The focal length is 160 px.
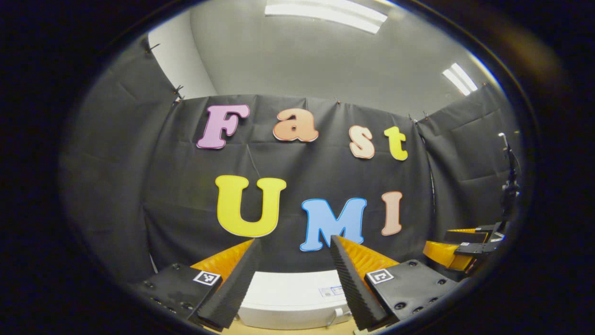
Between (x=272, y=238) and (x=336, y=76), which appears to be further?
(x=336, y=76)

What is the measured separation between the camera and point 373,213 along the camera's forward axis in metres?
0.755

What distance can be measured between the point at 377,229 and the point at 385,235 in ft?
0.297

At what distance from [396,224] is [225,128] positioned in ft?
4.096

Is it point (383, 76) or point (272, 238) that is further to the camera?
point (383, 76)

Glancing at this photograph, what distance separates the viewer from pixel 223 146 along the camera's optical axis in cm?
76.9

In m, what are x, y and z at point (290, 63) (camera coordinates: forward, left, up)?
(1.768, 0.097, 1.764)

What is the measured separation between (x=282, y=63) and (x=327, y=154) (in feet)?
6.457

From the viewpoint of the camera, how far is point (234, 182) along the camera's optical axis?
2.282 ft

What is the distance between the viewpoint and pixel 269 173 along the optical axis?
0.755m

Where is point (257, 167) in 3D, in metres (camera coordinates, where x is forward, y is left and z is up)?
(0.758, 0.202, 0.002)

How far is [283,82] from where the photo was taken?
6.953 ft

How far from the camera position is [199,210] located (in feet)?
2.000

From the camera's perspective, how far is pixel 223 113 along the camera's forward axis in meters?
0.846

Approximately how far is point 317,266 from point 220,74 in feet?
9.852

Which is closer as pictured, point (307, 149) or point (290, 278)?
point (290, 278)

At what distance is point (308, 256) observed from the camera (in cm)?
64.0

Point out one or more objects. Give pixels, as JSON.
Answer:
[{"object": "microwave", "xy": [295, 298]}]
